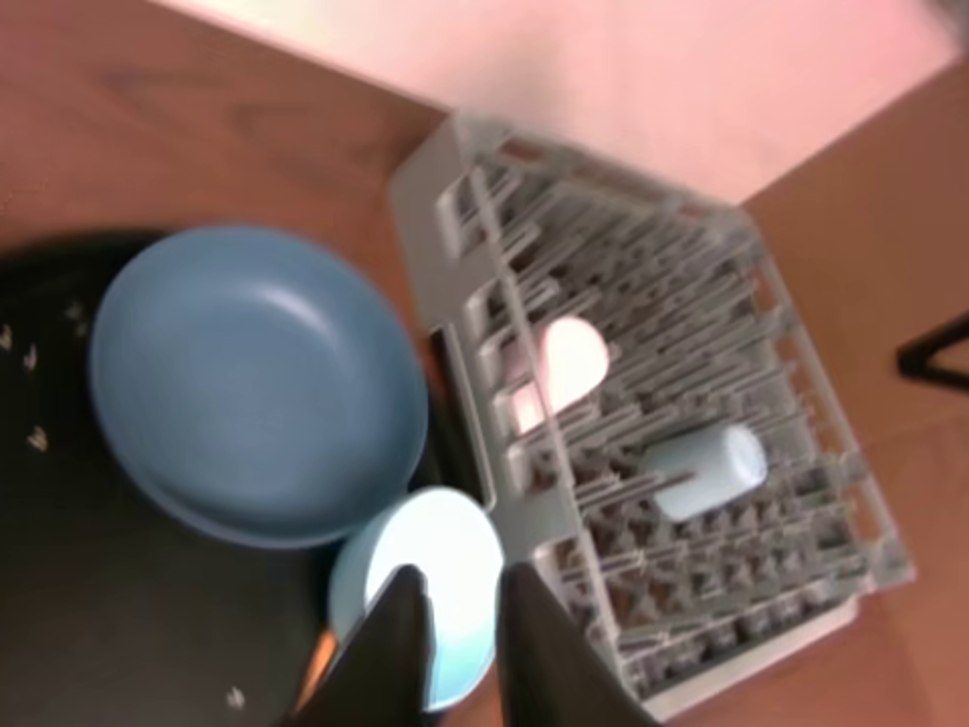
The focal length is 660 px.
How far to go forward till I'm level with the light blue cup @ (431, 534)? 242 millimetres
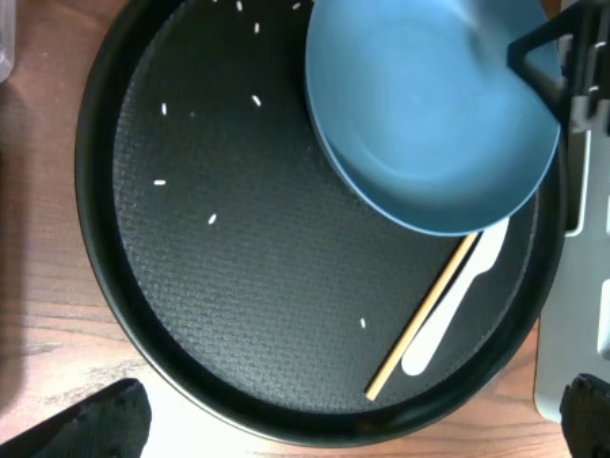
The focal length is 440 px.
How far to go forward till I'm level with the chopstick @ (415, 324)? 204 millimetres
